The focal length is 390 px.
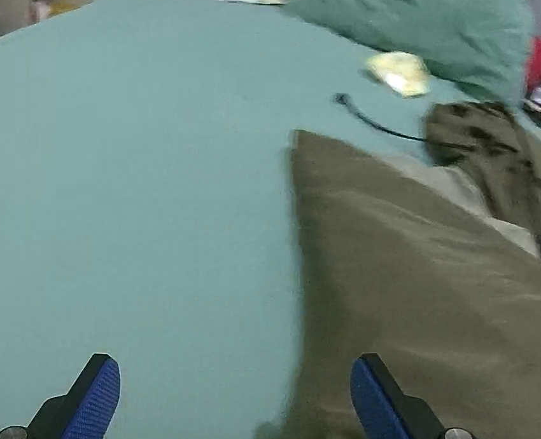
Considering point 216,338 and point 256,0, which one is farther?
point 256,0

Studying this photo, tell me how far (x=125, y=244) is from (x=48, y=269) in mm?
46

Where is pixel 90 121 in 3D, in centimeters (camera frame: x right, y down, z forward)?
(-14.6, -8.5, 29.7)

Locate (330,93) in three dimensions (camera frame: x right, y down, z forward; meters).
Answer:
(0.079, -0.163, 0.490)

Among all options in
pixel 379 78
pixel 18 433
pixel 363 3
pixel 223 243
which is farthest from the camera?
pixel 363 3

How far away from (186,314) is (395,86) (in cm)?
53.9

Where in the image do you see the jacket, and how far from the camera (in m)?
(461,321), 0.178 m

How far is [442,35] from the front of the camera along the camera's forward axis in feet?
2.449

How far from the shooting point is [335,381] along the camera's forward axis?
0.536ft

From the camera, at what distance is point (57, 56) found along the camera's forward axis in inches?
15.36

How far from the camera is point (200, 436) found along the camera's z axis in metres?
0.142

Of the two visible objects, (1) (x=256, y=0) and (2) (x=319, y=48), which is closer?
(2) (x=319, y=48)

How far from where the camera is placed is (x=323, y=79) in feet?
1.731

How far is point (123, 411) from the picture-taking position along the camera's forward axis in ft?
0.460

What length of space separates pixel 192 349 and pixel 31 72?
0.358 meters

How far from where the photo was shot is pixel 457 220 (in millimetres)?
241

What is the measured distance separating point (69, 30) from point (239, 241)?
46.5 centimetres

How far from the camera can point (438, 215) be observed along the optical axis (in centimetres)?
24.2
